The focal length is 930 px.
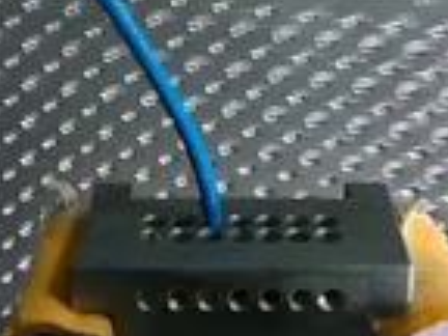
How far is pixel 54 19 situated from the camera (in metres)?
0.443

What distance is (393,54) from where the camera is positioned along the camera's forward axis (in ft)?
1.403

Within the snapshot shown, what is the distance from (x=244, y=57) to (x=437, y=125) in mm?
96

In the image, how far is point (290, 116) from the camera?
446 mm

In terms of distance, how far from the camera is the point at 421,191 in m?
0.452

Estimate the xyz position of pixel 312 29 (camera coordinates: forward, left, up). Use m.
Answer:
(0.428, -0.041, 0.064)

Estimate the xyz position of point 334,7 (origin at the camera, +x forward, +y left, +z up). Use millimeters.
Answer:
(423, -50, 73)

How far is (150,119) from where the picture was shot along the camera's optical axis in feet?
1.497

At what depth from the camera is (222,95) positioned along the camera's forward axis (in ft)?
1.464

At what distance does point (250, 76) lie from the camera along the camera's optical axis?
44.1cm

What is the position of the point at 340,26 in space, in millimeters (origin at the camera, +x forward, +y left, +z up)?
(426, -53, 65)

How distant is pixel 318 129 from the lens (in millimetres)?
447

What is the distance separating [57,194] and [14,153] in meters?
0.030

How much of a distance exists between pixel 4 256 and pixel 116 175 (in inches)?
3.16

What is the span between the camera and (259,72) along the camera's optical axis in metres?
0.440

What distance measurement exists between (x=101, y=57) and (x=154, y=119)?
0.040 meters
